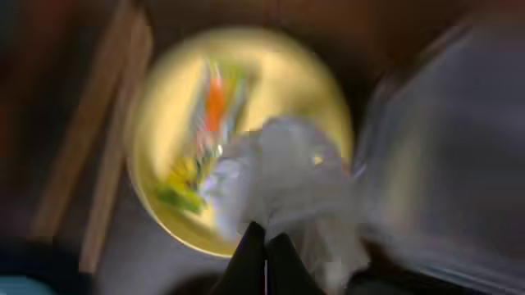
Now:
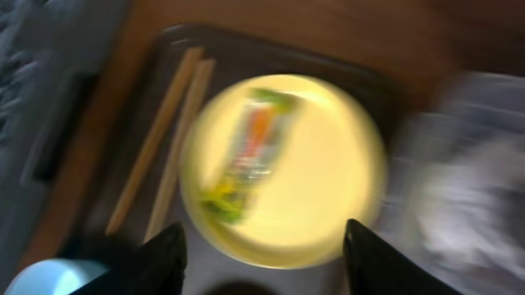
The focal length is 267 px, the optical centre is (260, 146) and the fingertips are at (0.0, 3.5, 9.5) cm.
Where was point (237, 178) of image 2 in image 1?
[197, 159]
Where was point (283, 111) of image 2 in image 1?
[241, 81]
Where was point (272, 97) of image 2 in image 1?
[228, 64]
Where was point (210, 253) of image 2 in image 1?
[173, 249]
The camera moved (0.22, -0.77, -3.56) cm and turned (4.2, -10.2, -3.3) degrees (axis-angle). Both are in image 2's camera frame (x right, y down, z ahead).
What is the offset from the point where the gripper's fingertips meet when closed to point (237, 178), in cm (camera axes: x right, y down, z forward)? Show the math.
Match in image 1: (197, 159)
Lens distortion: small
Corrected for the turn = (197, 159) rotated by (-4.2, 10.2, 3.3) degrees = (244, 176)
Parallax in x = 244 - 237 = 7 px, too small to triangulate
Depth by eye: about 27.7 cm
Right of the camera = (x - centre x) * depth / focal length = (237 - 260) * 27.7 / 267 = -2.4 cm
Down from the camera = (y - centre y) * depth / focal length = (178 - 146) * 27.7 / 267 = 3.3 cm
Offset = (right, down, depth) - fingertips = (-2.4, 3.3, 27.7) - (0.0, 3.5, 9.5) = (-2.4, -0.2, 18.2) cm
Between the fingers? no
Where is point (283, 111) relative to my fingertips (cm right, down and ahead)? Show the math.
Match in image 1: (241, 81)
Lens distortion: small
Corrected for the turn = (241, 81) rotated by (-4.2, 10.2, 3.3) degrees = (292, 102)
Parallax in x = 292 - 283 = 9 px, too small to triangulate
Depth by eye: about 27.5 cm
Right of the camera = (x - centre x) * depth / focal length = (283 - 260) * 27.5 / 267 = 2.4 cm
Down from the camera = (y - centre y) * depth / focal length = (111 - 146) * 27.5 / 267 = -3.6 cm
Offset = (right, down, depth) - fingertips = (2.4, -3.6, 27.5) - (0.0, 3.5, 9.5) = (2.4, -7.1, 18.0) cm
Between the fingers? no
